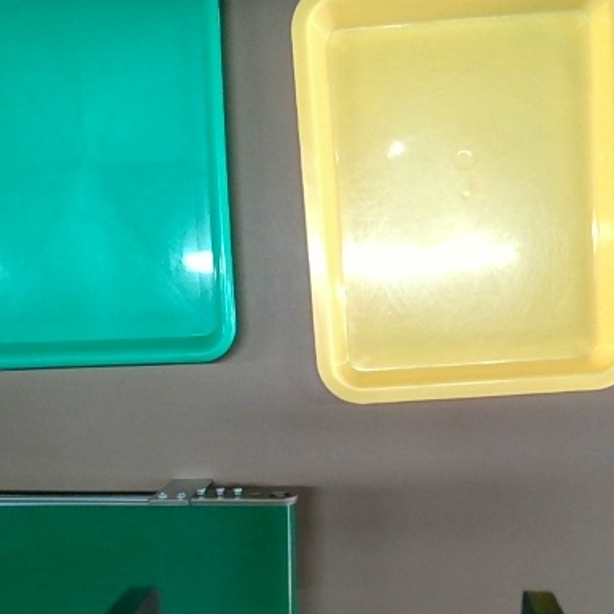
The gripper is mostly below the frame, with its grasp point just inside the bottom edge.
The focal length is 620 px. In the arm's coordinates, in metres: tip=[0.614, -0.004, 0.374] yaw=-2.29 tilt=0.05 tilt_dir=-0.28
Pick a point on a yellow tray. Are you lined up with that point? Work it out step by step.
Yellow tray: at (466, 126)
Spot straight below the gripper: (380, 421)
Gap right in the picture ≈ 0.075 m
Gap up in the picture ≈ 0.247 m
Picture right, in the arm's axes = (cos(yaw), sin(yaw)) = (cos(-2.29), sin(-2.29)) = (-0.659, -0.752)
Picture up, in the arm's axes = (-sin(yaw), cos(yaw)) = (0.752, -0.659)
Move = gap right × picture right + gap up × picture up = 0.075 × (-0.659, -0.752) + 0.247 × (0.752, -0.659) = (0.136, -0.219) m
Goal = tip + move = (0.614, -0.004) + (0.136, -0.219) = (0.750, -0.223) m
Length of the move = √(0.136² + (-0.219)²) = 0.258 m
Lined up (within 0.02 m)? 0.258 ≥ 0.02, so no
